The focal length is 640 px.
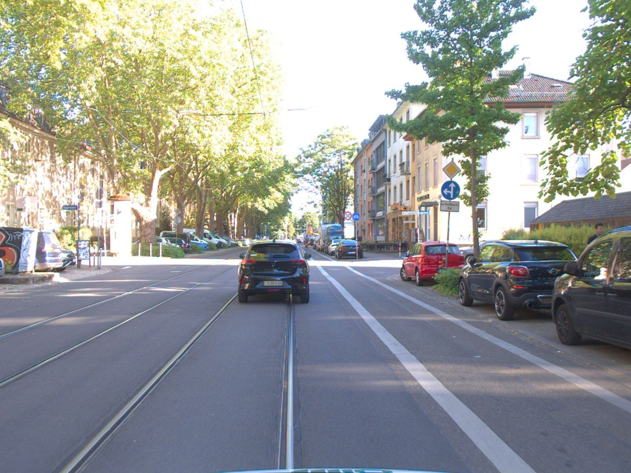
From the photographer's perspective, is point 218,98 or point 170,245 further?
point 170,245

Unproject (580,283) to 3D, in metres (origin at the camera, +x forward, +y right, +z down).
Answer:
(9.49, 3.93, 0.67)

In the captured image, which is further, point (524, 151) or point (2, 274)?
point (524, 151)

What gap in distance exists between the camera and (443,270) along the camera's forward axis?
830 inches

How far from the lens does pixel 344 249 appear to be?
155ft

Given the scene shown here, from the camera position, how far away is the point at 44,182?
188ft

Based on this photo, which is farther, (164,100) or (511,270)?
(164,100)

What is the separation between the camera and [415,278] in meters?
22.0

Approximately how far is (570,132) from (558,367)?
1340 centimetres

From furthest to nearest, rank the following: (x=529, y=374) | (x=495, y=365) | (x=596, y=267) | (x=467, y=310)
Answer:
(x=467, y=310) → (x=596, y=267) → (x=495, y=365) → (x=529, y=374)

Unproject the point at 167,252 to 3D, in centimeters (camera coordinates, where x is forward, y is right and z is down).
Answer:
(4669, -1087, 112)

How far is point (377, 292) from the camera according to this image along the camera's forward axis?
19.3 meters

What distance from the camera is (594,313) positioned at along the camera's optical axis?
29.6ft

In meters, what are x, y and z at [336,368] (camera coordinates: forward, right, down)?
(7.64, 0.25, 1.50)

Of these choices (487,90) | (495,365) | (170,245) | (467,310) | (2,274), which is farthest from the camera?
(170,245)

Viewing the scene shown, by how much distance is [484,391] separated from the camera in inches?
264

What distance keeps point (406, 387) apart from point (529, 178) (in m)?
38.5

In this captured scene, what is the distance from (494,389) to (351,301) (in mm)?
9061

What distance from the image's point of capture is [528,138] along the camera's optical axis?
4227 cm

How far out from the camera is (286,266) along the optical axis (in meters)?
14.3

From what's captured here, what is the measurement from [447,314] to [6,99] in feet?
154

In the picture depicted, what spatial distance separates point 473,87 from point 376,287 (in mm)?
6747

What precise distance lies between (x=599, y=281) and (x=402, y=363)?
3.21 meters
